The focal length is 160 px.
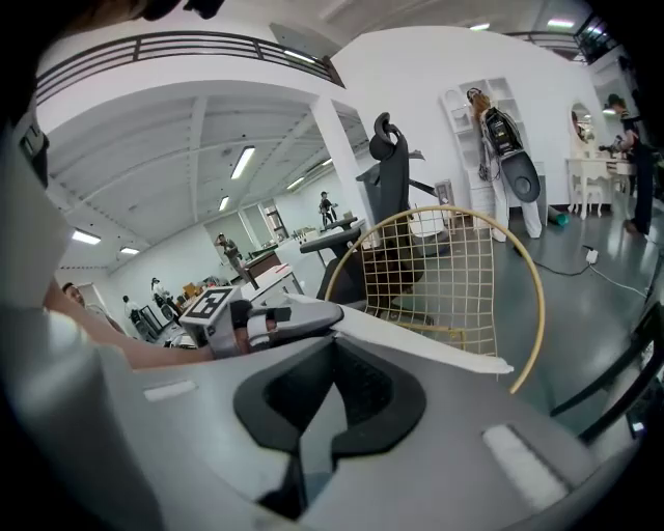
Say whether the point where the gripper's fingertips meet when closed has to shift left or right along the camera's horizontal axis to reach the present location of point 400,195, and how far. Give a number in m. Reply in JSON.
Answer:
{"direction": "right", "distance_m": 0.257}

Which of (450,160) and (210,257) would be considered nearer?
(450,160)

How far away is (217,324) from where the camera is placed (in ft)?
0.423

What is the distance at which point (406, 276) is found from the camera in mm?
488

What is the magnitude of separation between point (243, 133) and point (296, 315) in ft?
10.485

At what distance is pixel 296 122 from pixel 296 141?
0.434 meters

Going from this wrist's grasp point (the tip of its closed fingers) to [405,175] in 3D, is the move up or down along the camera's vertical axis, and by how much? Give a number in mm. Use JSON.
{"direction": "up", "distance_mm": 365}

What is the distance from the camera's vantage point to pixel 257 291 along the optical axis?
110.4 centimetres

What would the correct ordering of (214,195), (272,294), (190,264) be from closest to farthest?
(272,294)
(214,195)
(190,264)

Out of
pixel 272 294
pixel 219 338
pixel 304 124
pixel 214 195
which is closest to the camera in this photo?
pixel 219 338

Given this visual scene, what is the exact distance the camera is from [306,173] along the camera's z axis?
4.944m

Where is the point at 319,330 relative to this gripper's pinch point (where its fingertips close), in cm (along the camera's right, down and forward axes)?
(-0.8, 1.2, 3.5)

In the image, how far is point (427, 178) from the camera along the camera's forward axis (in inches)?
49.79

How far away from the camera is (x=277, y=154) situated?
3.067 meters

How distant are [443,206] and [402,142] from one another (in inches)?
11.47

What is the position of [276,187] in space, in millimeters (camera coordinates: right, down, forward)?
(-2044, -2629, 4981)

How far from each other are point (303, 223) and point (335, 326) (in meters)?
5.525

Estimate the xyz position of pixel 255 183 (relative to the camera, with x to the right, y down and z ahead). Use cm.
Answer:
(-249.0, -249.4, 430.8)

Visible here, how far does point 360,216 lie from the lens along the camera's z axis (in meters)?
2.084

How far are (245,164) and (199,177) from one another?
1131 mm

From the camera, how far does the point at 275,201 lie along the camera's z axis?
5.127 metres

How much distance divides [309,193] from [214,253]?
4.006 meters

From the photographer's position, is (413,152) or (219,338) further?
(413,152)

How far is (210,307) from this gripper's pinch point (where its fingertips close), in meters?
0.137

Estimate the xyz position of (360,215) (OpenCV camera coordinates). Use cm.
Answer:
(35.0, -64.5, 207.6)

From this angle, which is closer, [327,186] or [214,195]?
[214,195]

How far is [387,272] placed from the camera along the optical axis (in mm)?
493
